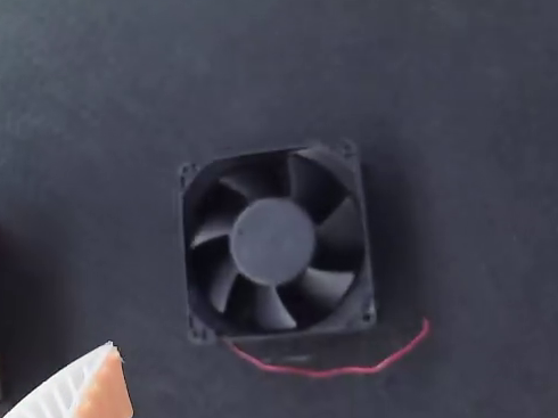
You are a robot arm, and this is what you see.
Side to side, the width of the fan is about 0.090 m.
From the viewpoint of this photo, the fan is 0.301 m away.
